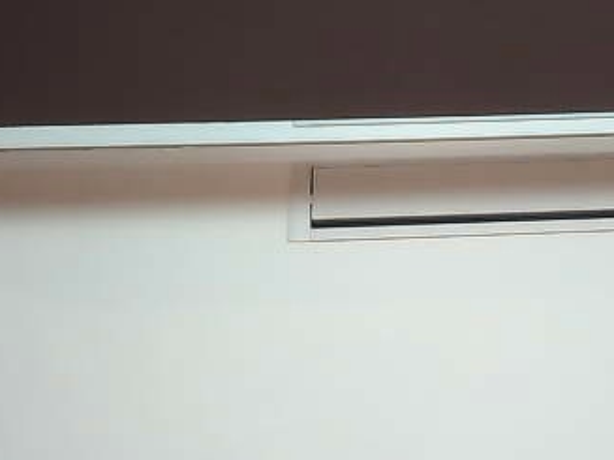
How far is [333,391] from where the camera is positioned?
37.8 cm

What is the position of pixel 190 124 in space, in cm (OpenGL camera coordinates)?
(-8.4, 7.7, -63.5)

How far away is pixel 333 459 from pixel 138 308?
15.4 centimetres

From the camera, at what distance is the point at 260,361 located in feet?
1.315

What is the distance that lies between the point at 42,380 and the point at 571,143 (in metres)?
0.408

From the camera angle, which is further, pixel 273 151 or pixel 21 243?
pixel 273 151

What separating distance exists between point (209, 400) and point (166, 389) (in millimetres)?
23

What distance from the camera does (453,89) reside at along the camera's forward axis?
2.010 feet

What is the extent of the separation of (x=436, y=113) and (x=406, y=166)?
0.053m

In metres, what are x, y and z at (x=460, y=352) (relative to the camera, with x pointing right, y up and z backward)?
(0.073, -0.058, -0.399)

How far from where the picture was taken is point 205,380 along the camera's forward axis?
39.1cm

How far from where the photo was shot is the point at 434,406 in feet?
1.195

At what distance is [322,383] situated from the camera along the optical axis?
0.383 meters

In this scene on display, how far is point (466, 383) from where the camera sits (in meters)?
0.376

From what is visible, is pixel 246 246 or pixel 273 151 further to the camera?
pixel 273 151

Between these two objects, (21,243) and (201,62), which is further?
(201,62)

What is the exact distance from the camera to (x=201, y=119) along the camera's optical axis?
0.630 m

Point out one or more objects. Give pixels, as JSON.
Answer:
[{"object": "cable-tray hatch", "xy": [605, 190]}]
